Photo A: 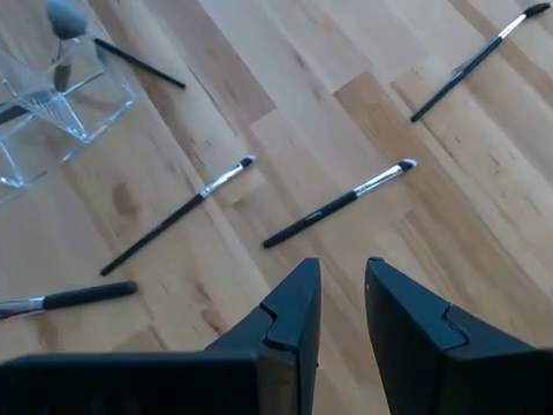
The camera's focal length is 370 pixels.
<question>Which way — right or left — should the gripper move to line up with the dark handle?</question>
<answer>left</answer>
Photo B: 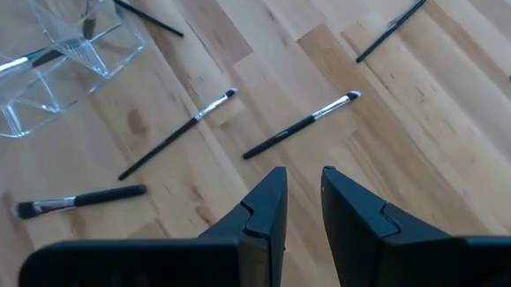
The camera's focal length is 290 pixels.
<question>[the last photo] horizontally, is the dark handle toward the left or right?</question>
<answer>left</answer>
